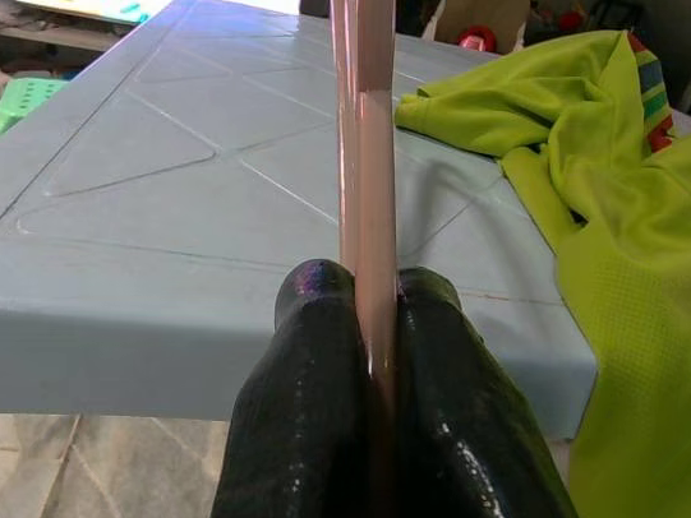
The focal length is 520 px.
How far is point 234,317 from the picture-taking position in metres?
0.145

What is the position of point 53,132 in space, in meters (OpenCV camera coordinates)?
(-0.132, -0.057, 0.224)

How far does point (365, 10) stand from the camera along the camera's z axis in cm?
9.1

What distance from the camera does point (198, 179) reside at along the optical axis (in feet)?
0.698

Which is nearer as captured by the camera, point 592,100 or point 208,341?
point 208,341

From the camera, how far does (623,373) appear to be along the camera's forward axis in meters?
0.181

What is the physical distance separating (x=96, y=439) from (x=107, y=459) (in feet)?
0.165

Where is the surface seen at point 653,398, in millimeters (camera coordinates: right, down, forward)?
(109, 50, 184)

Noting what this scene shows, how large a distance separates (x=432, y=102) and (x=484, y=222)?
5.18 inches

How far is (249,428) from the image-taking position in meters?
0.060

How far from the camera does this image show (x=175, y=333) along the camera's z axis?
139 millimetres

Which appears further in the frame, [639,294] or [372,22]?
[639,294]

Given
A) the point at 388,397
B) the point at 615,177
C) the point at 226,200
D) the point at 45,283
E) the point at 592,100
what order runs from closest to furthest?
the point at 388,397 < the point at 45,283 < the point at 226,200 < the point at 615,177 < the point at 592,100

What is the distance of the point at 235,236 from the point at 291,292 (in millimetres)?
97

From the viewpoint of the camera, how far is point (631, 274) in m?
0.201

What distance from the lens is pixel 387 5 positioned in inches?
3.61

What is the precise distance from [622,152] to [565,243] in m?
0.131

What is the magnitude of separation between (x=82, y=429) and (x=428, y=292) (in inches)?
40.46

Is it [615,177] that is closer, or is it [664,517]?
[664,517]

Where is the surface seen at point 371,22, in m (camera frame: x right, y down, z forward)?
(0.005, -0.043, 0.092)

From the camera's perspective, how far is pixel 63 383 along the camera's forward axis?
5.49 inches

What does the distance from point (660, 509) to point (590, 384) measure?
0.075 meters

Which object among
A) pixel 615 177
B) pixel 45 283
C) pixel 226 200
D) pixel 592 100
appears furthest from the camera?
pixel 592 100
